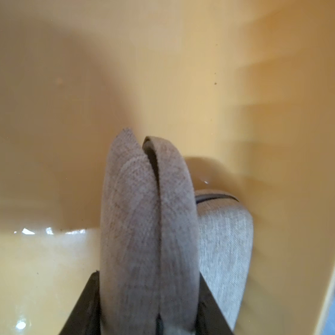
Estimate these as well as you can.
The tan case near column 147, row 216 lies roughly 5 centimeters from the fingertips.
